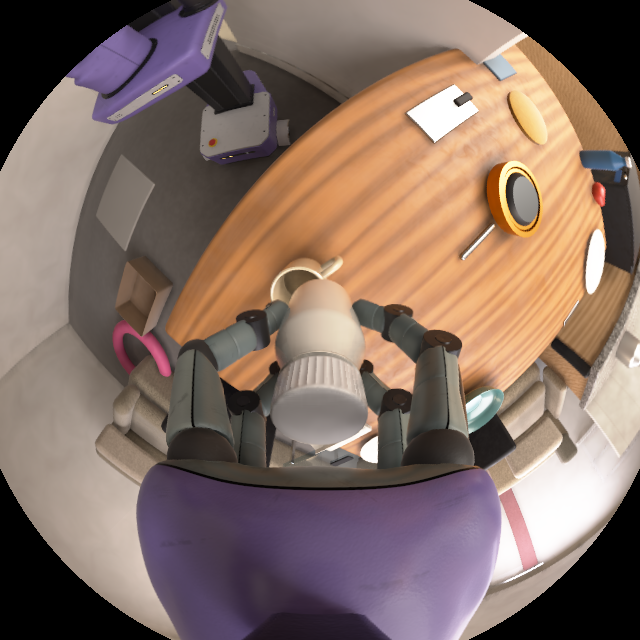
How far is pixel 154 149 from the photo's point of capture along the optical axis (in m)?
0.750

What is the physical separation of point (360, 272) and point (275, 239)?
16.1 centimetres

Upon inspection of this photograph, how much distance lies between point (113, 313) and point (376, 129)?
7.275ft

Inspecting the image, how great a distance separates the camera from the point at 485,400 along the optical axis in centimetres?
51.6

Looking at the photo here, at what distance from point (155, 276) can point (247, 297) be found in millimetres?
1151

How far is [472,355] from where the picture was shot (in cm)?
44.9

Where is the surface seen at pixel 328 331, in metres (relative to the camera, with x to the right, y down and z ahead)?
(0.003, 0.005, 0.087)

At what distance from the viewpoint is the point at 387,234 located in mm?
338

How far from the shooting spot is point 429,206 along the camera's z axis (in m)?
0.310

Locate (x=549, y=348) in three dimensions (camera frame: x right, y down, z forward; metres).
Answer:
(1.671, 0.208, 0.883)

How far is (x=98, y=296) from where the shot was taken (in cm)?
119.3

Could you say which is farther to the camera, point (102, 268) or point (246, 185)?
point (102, 268)

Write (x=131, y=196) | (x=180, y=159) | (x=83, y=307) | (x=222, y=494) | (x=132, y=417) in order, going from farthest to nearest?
(x=83, y=307), (x=132, y=417), (x=180, y=159), (x=131, y=196), (x=222, y=494)

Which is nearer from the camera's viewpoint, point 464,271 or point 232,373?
point 464,271

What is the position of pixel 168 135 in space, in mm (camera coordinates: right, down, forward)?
(-954, -1162, 722)

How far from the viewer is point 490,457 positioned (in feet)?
2.320

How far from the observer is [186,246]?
3.489 ft

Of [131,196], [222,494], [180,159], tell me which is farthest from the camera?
[180,159]

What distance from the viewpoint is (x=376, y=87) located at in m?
0.207

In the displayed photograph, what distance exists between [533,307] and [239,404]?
2.336 feet

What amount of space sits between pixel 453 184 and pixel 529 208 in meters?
0.184

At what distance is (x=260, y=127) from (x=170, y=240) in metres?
0.871

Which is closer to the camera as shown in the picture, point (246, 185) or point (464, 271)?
point (464, 271)
